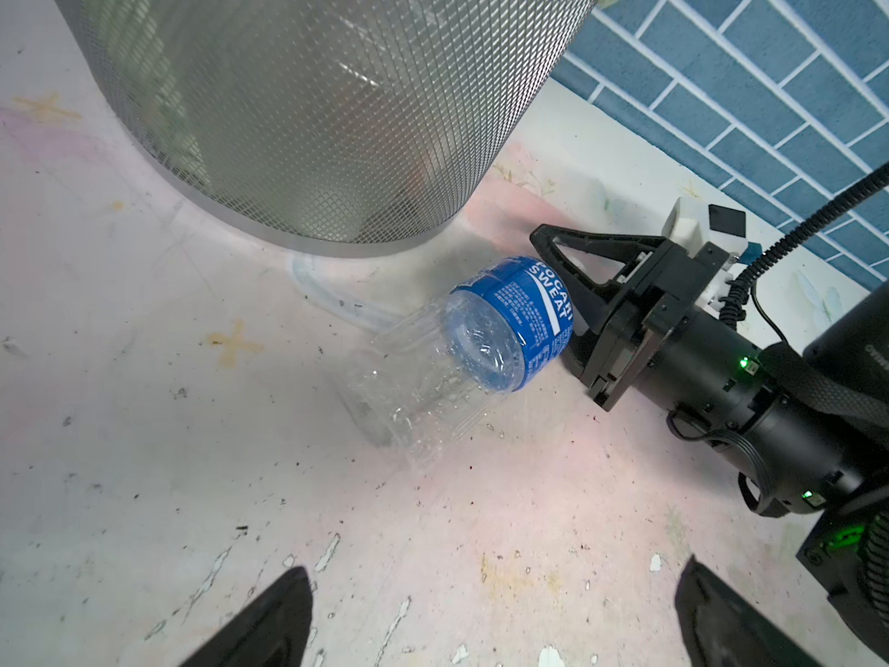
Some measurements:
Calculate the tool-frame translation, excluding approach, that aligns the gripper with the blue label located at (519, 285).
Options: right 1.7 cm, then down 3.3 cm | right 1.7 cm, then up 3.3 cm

right 1.7 cm, then up 3.3 cm

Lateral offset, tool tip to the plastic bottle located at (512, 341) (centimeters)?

Right 1.3 cm

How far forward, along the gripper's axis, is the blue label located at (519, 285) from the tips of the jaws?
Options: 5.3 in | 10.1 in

5.3 in

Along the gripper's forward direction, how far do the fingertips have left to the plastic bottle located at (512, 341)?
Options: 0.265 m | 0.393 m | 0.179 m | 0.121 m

0.121 m

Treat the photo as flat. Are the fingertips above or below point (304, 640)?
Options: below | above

above

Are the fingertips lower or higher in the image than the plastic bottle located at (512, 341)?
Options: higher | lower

lower

